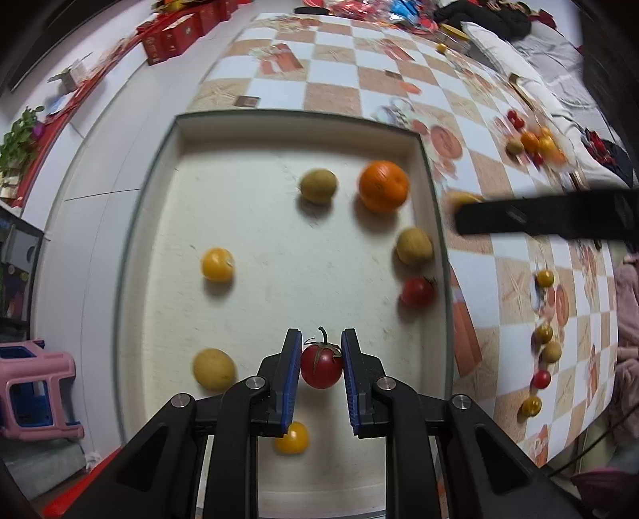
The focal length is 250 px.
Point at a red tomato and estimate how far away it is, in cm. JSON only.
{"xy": [321, 367], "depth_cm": 11.5}
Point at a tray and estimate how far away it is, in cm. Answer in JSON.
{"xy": [279, 132], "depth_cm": 18.3}
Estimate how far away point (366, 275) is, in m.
0.171
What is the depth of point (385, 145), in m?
0.194
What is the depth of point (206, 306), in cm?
15.1
